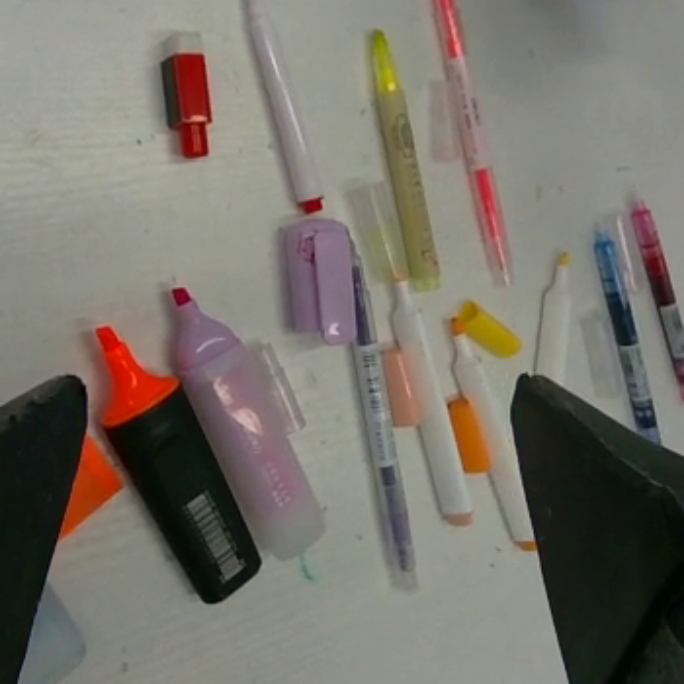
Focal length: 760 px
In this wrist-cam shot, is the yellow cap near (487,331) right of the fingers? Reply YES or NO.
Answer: YES
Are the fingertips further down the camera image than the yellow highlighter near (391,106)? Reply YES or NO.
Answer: YES
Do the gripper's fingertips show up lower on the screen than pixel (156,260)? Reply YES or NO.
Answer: YES
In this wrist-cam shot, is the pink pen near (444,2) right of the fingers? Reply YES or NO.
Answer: YES
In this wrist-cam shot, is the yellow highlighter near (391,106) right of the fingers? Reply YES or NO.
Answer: YES
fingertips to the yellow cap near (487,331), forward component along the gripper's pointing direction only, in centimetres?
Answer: 11.3 centimetres
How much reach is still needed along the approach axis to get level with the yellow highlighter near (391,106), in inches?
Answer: 6.5 inches
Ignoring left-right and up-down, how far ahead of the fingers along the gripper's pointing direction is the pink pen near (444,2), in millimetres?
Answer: 212 millimetres
